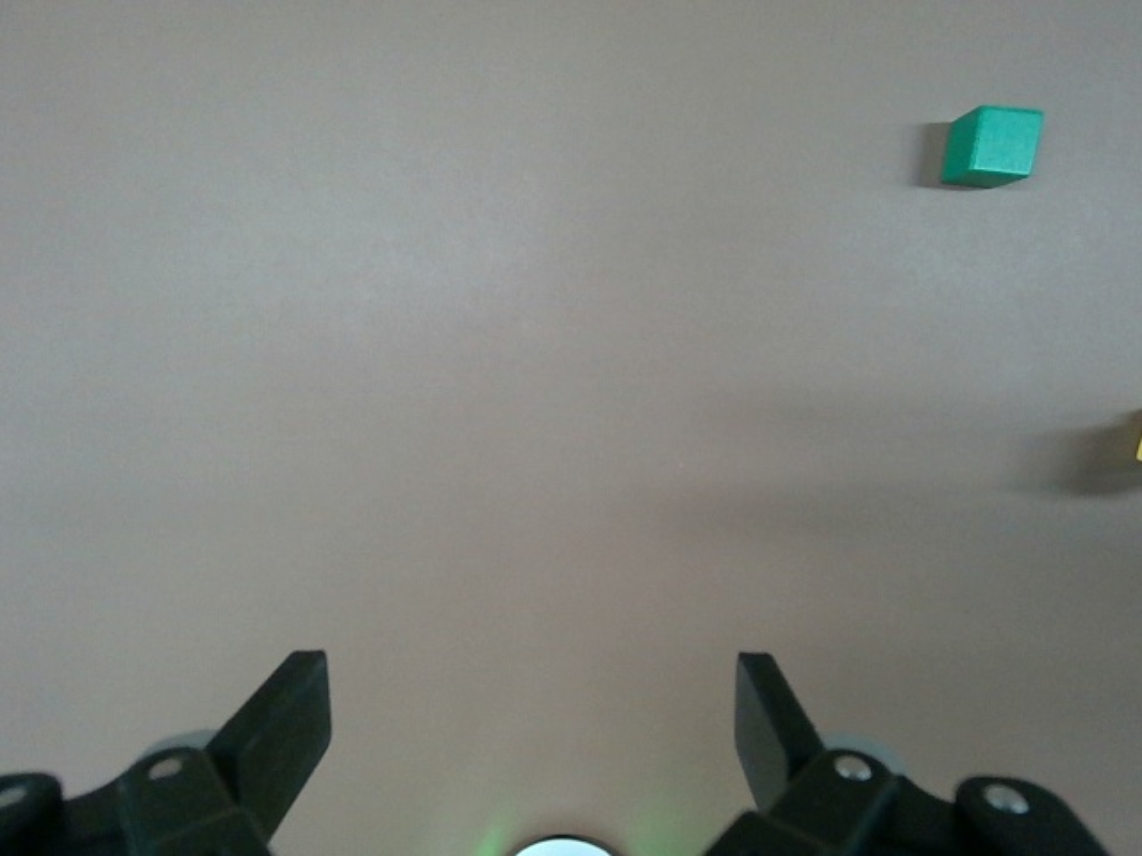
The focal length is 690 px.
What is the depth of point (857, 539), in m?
0.649
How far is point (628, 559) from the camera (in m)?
0.663
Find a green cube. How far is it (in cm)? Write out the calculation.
Position in the image: (993, 141)
Edge pixels: (988, 186), (997, 106)
Size in pixels = sqrt((997 - 988)**2 + (186 - 106)**2) = 81 px
Physical size ~ 6.1 cm
Depth = focal length * physical size / size in pixels = 690 * 6.1 / 81 = 52.0 cm
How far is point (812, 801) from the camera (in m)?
0.097
